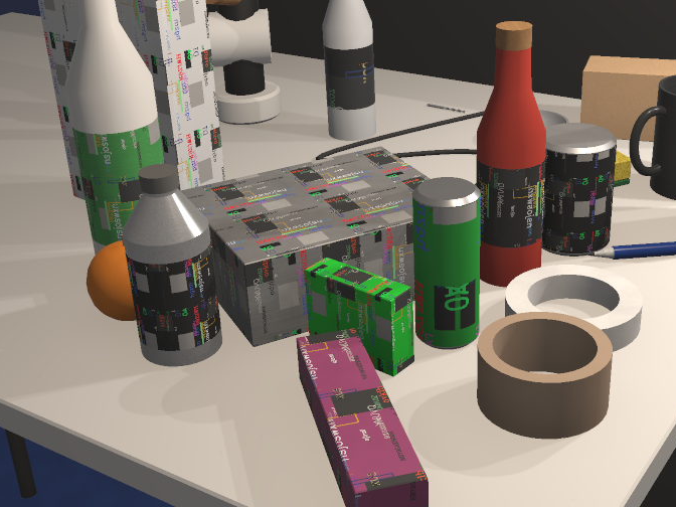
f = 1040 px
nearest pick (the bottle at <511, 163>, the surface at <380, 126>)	The bottle at <511, 163>
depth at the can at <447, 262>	809 mm
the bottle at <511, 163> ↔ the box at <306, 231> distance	184 mm
